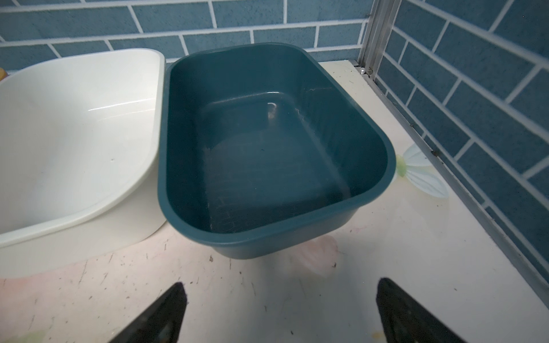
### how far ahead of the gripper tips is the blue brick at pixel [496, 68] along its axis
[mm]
184 millimeters

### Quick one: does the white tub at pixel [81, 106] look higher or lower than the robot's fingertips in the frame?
Higher

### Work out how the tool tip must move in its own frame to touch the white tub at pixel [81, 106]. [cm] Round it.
26 centimeters left / 5 centimeters up / 21 centimeters forward

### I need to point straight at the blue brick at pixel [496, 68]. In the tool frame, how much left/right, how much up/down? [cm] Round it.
25 centimeters right / 9 centimeters up

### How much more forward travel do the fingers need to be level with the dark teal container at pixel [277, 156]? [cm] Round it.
15 centimeters

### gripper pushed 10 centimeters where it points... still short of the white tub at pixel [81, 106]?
Yes

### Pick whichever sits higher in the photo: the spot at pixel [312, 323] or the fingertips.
The fingertips

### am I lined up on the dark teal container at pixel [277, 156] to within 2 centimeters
Yes

